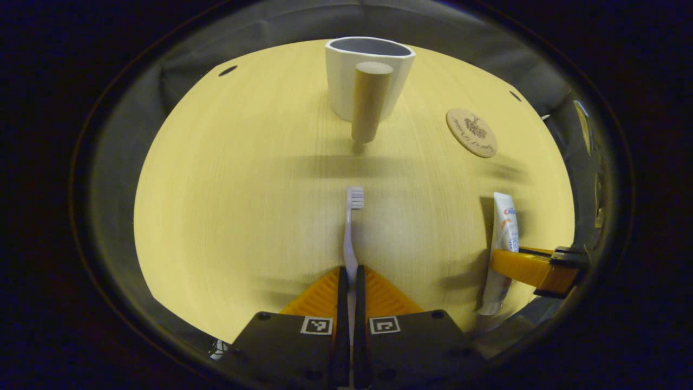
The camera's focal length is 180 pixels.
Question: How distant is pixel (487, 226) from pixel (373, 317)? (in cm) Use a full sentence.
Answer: The Euclidean distance from pixel (373, 317) to pixel (487, 226) measures 18 centimetres.

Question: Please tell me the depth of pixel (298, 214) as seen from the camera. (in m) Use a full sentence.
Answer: Pixel (298, 214) has a depth from the camera of 0.15 metres.

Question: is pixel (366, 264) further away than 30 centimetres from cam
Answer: Nope

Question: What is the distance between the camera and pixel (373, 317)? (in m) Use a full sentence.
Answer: Along the camera's viewing axis, pixel (373, 317) is 0.07 metres out.

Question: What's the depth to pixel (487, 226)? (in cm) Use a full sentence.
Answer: The camera is separated from pixel (487, 226) by 15 centimetres.

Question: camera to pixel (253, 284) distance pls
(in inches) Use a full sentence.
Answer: Pixel (253, 284) is at a depth of 5 inches.

